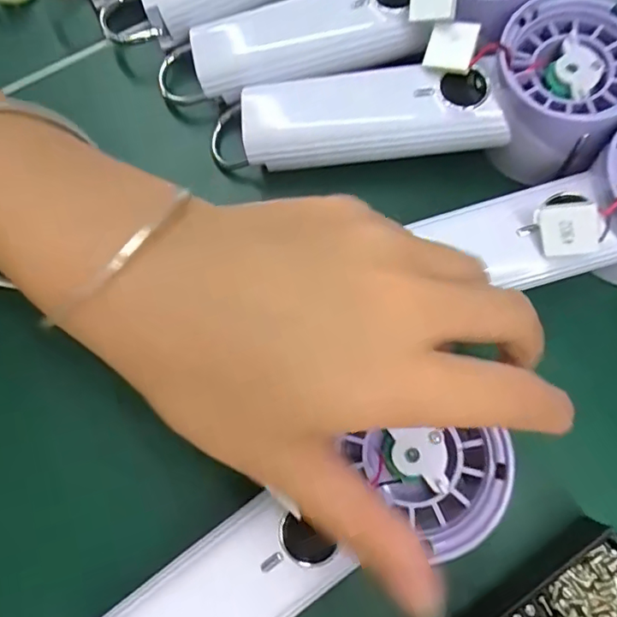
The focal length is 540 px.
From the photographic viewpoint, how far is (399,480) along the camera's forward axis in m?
0.190

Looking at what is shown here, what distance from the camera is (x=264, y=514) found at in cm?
19.7

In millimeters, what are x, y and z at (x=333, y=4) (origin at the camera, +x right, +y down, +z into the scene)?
(12, -144, 252)

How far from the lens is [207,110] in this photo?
0.266 m

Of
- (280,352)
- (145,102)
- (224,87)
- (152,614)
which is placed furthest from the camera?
(145,102)

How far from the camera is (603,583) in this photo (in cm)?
20.5

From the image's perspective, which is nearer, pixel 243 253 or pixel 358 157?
pixel 243 253

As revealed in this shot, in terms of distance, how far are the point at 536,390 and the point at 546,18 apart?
16.8 cm

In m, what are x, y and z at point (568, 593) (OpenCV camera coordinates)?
(0.100, 0.109, 0.207)

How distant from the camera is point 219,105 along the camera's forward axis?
26.3cm

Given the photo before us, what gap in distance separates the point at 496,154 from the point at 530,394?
5.35 inches

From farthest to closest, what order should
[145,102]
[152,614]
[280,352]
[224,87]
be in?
[145,102] → [224,87] → [152,614] → [280,352]

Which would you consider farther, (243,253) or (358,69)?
(358,69)

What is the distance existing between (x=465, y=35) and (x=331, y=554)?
0.695 ft

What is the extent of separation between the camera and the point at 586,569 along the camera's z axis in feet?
0.679

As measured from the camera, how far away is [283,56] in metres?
0.246

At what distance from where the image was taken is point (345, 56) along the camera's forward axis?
0.243 metres

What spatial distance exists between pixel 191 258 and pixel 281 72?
135 millimetres

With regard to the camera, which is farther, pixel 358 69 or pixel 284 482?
pixel 358 69

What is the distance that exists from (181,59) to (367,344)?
200mm

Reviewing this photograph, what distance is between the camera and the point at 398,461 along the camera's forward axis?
187mm

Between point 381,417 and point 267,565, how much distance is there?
82 mm

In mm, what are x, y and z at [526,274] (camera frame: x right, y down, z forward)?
(90, -14, 218)
